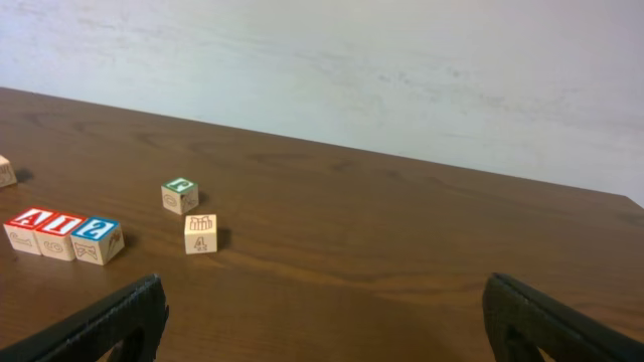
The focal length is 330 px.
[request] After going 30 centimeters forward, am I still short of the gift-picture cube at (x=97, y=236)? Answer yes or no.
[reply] No
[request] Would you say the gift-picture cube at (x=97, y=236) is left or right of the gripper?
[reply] Left
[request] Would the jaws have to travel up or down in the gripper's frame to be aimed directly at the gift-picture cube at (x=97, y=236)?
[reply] Down
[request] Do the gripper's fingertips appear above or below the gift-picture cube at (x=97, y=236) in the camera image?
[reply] Below
